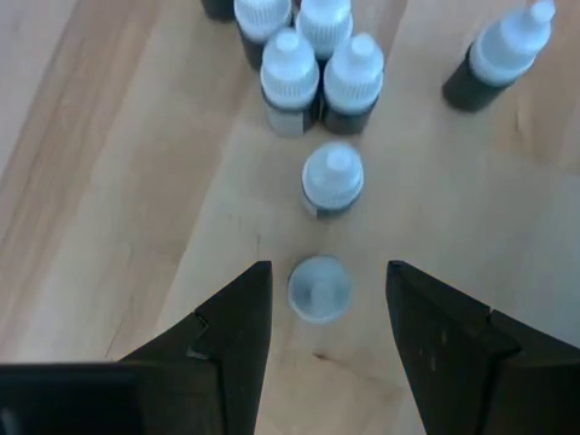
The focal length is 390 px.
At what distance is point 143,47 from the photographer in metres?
0.15

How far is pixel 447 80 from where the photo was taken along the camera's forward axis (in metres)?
0.14

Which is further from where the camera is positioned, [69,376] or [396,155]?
[396,155]

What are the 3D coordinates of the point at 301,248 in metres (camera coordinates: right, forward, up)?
(0.004, 0.141, -0.011)

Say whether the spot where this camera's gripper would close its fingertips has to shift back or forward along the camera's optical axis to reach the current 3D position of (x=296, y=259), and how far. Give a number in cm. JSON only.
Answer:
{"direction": "forward", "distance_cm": 3.2}

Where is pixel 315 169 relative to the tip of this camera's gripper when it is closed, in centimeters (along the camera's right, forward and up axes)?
(-0.6, -0.3, 3.1)

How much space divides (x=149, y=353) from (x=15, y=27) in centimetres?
16.1

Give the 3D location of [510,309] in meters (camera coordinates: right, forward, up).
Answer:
(0.078, 0.136, -0.033)

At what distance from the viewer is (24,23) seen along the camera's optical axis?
0.514 ft

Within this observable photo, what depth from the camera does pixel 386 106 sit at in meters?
0.15

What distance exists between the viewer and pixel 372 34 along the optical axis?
0.15 meters

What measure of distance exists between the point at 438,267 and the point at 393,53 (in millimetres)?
82

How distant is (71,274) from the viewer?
144mm

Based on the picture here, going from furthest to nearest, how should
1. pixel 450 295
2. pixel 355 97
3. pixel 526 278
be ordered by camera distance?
1. pixel 526 278
2. pixel 355 97
3. pixel 450 295

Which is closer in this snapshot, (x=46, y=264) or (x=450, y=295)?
(x=450, y=295)

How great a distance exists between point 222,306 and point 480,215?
0.10m

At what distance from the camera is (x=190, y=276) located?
14.2 cm

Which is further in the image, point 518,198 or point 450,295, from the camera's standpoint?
point 518,198

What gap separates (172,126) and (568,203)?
0.488ft

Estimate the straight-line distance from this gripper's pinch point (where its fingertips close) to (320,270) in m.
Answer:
0.02

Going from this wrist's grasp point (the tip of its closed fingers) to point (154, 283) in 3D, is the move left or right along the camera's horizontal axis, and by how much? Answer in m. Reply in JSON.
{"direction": "left", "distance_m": 0.062}

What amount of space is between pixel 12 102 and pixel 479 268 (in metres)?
0.19

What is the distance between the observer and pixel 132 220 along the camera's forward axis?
5.71 inches

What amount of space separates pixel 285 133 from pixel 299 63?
0.04 metres

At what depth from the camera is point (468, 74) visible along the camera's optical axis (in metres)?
0.13

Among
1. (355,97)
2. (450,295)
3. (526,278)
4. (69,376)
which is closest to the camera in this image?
(69,376)

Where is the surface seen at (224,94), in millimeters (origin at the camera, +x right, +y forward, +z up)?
(-25, 150, 47)
